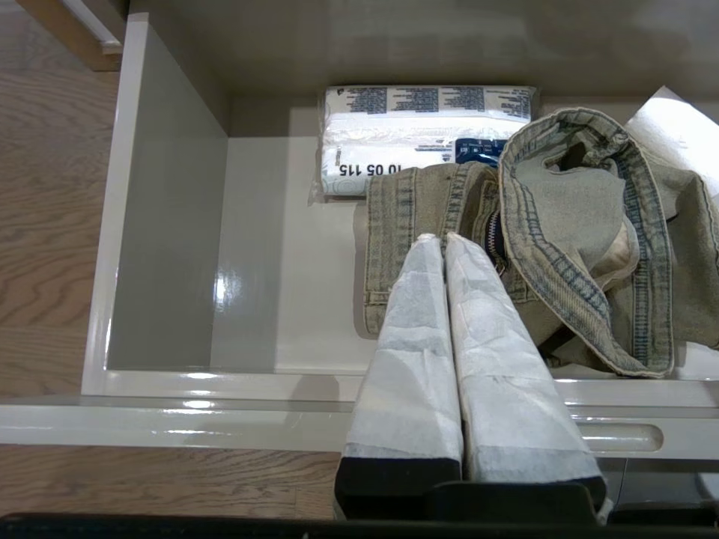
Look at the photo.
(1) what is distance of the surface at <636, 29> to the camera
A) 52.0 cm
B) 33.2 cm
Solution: B
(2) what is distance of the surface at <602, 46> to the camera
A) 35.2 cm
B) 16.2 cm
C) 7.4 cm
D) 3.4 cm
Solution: A
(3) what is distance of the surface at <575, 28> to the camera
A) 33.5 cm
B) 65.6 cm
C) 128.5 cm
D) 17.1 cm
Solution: A
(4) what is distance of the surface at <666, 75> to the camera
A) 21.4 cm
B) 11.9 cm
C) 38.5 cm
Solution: C
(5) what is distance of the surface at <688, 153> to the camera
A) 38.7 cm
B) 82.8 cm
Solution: A
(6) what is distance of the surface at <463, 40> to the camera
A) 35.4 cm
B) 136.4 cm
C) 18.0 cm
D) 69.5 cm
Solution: A
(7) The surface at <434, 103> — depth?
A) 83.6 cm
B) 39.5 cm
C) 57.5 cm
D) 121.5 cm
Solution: B
